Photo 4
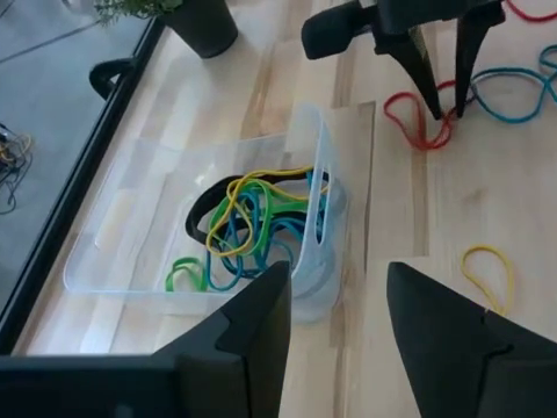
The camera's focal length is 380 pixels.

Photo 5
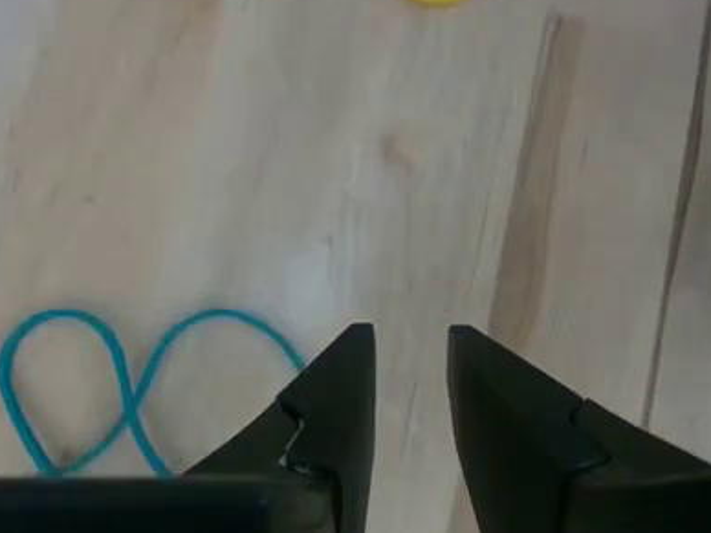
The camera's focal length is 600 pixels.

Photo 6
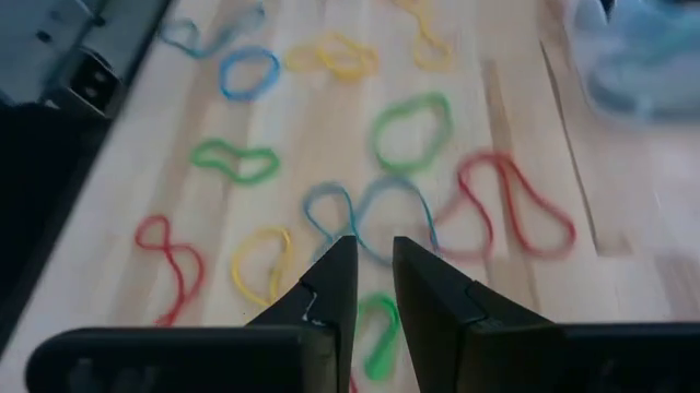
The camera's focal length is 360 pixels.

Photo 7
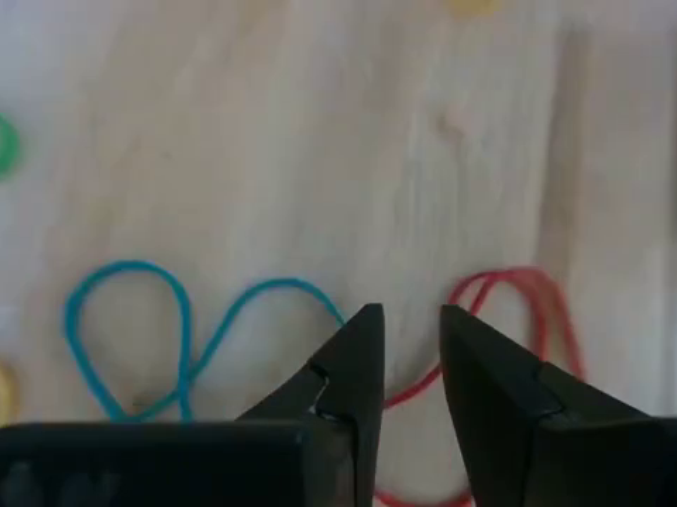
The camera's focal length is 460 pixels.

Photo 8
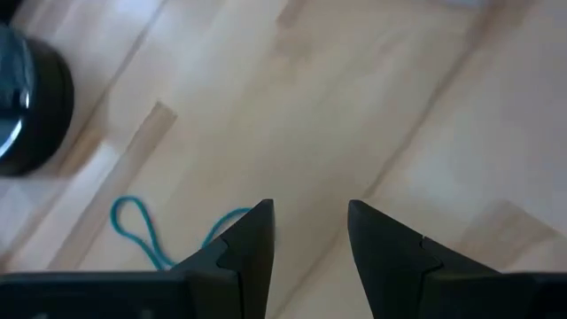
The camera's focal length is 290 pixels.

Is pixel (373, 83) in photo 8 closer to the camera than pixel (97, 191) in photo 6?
yes
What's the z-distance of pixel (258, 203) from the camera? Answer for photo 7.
5.2 inches
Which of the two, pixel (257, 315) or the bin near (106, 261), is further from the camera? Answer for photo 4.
the bin near (106, 261)
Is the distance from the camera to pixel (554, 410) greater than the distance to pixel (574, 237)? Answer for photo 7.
no
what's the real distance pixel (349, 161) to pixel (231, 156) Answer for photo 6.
3.7 inches
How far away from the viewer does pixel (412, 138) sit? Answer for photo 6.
9.7 inches
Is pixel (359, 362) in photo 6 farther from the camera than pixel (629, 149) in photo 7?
yes
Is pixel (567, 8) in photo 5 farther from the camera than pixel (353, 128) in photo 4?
no
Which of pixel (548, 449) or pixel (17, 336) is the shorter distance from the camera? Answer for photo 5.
pixel (548, 449)
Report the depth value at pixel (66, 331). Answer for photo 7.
4.8 inches
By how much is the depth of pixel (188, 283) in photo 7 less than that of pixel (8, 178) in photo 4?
95.6 inches
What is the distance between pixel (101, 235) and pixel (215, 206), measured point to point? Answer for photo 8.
3.9 inches
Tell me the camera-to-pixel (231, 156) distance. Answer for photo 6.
10.8 inches
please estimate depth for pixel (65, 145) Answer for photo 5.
6.3 inches
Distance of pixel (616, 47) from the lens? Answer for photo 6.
7.8 inches
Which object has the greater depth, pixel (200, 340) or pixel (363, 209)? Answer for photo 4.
pixel (363, 209)
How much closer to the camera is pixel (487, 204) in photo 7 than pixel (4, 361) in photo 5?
0.9 inches
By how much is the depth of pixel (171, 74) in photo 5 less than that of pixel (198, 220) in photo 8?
1.5 inches
